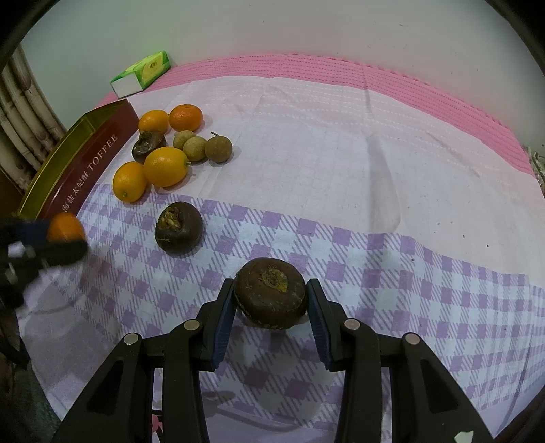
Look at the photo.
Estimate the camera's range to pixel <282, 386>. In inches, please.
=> It's about 3.9 in away.
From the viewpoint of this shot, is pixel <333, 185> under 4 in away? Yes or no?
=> No.
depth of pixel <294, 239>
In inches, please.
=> It's roughly 5.6 in from the lens.
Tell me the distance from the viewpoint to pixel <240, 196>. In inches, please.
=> Depth: 6.4 in.
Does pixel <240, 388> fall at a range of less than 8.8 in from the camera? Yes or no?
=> Yes.
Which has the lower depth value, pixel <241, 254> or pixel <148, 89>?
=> That would be pixel <241, 254>.
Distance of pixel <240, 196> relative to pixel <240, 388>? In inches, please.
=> 5.4 in or so.
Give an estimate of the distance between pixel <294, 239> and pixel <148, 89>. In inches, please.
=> Close to 18.6 in.
